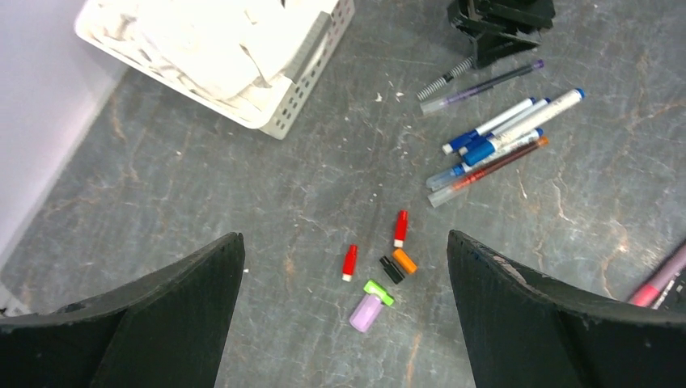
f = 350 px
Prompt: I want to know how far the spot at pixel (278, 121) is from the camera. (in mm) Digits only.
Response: 403

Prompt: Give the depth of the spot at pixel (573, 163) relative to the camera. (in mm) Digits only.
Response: 373

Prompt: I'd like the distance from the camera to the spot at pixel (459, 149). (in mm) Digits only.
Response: 388

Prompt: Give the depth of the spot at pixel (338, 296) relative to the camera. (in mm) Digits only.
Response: 406

